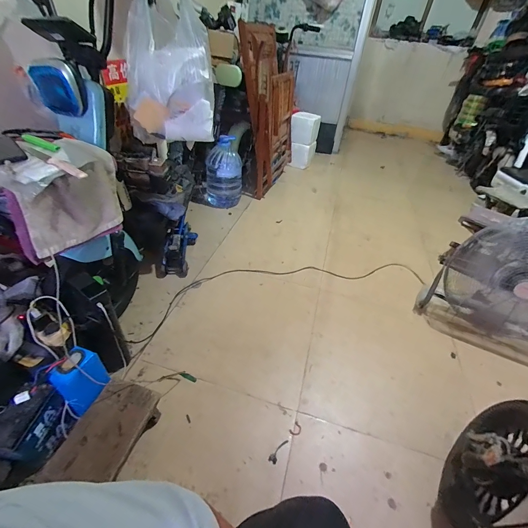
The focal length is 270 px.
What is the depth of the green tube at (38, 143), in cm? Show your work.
Edge pixels: (20, 136), (59, 149)
Real size ~ 9.9 cm
Size in pixels = sqrt((59 - 20)**2 + (149 - 136)**2) = 41 px
Distance = focal length * real size / size in pixels = 270 * 9.9 / 41 = 65.2 cm
